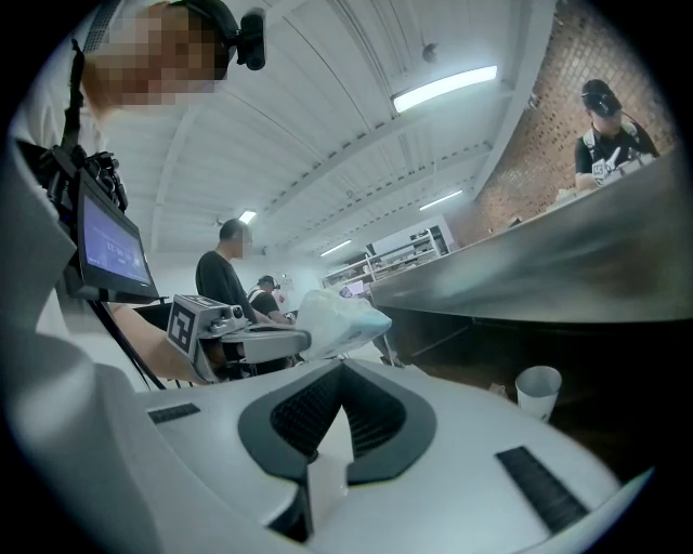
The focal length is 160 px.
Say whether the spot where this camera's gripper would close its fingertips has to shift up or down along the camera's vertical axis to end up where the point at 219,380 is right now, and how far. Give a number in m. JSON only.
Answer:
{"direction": "down", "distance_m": 0.067}

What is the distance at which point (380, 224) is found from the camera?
394.0 centimetres

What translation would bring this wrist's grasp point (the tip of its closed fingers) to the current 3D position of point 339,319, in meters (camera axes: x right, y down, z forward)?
(0.000, -0.002, 0.077)

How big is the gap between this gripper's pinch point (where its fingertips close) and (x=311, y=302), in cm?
11.0

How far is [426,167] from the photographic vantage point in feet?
7.787

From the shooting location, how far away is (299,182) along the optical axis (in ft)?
7.087

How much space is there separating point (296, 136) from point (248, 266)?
2.967 metres

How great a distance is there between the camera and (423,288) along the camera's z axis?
9.22 inches

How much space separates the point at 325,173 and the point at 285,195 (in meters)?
0.765

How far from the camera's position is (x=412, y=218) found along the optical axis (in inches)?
143.19

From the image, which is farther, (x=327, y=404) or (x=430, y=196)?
(x=430, y=196)

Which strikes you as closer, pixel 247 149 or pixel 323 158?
pixel 247 149

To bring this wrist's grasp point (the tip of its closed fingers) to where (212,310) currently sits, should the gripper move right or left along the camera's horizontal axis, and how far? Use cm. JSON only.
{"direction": "left", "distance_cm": 16.6}

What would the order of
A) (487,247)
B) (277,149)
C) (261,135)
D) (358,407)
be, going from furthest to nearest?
(277,149)
(261,135)
(487,247)
(358,407)

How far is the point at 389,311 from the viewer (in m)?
0.530

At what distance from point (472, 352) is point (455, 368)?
9.0 centimetres

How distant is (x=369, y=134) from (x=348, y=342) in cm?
229.3

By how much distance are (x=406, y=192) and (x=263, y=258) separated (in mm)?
3601

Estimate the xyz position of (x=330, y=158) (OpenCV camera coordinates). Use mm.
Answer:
(-197, -1552, 1881)

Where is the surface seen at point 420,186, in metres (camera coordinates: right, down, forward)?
(1.512, -1.803, 2.888)

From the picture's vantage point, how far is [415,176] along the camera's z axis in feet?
8.310

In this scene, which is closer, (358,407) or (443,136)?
(358,407)

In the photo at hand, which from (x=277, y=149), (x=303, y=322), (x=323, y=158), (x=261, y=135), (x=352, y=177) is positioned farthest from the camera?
(x=352, y=177)

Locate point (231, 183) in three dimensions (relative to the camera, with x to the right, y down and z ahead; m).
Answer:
(-1.499, -1.211, 1.709)

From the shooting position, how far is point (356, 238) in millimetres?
4224

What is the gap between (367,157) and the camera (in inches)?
77.26

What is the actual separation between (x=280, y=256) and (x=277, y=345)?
13.830 ft
